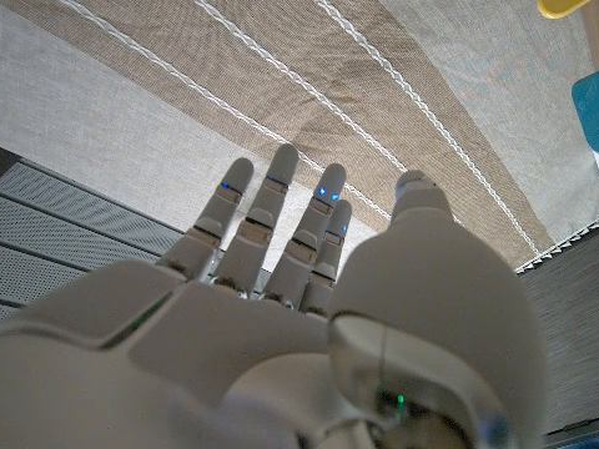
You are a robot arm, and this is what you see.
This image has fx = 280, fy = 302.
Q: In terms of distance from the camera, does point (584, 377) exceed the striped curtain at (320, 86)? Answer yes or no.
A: yes
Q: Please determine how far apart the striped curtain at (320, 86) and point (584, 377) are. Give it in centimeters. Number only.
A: 209.1
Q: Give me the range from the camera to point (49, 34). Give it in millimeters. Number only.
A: 442
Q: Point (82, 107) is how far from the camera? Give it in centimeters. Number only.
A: 50.7
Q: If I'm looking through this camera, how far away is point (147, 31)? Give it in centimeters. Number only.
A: 44.8
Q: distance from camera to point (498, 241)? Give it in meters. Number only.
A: 0.836
